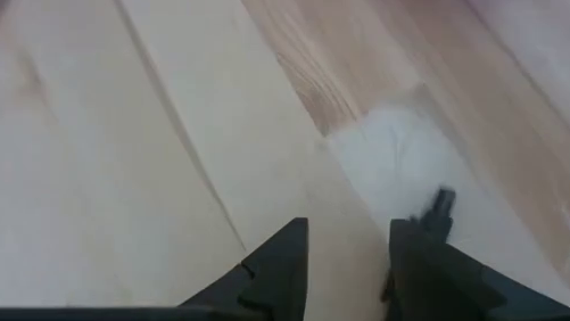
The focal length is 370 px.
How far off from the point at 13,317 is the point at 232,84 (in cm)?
12.0

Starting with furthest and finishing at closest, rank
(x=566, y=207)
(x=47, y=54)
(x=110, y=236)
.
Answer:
(x=47, y=54) → (x=110, y=236) → (x=566, y=207)

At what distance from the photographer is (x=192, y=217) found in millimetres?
137

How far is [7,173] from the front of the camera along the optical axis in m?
0.152

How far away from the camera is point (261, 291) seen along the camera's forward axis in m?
0.063

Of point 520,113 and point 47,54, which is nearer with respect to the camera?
point 520,113

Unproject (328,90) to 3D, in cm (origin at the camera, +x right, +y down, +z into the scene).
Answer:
(1.7, -2.7, 14.2)

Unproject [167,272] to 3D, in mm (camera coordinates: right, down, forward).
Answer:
(-41, 40, 133)

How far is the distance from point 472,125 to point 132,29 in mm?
142

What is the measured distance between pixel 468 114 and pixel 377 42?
0.045 metres

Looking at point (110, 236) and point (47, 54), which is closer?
point (110, 236)

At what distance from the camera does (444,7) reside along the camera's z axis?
0.471 ft

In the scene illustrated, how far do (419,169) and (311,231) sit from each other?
0.147ft

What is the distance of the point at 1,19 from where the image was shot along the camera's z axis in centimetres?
17.0

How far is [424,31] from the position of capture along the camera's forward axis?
142 mm

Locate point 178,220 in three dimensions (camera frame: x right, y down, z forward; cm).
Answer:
(-3.9, 2.2, 13.7)

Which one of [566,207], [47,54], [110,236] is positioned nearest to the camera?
[566,207]

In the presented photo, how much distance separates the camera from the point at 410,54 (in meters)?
0.141

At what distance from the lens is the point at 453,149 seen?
12.9 centimetres

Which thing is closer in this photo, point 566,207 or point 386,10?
point 566,207

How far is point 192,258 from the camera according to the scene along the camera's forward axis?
13.3 centimetres

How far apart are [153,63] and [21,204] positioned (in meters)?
0.074

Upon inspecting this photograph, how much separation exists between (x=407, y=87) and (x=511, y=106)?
3.9cm
